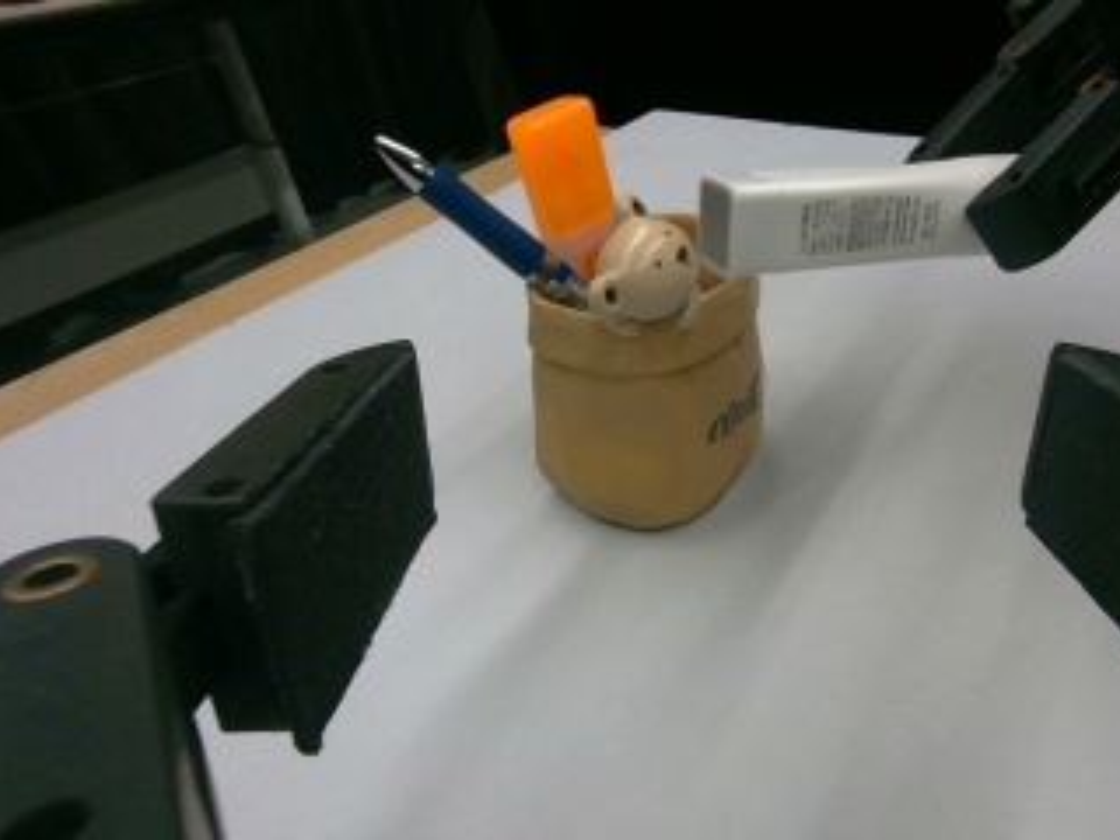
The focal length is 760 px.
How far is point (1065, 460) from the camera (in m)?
0.096
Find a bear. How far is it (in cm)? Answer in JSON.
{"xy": [642, 274], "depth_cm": 19.4}
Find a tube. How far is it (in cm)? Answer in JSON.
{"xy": [852, 215], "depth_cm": 16.8}
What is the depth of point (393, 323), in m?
0.385
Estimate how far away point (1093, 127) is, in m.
0.165
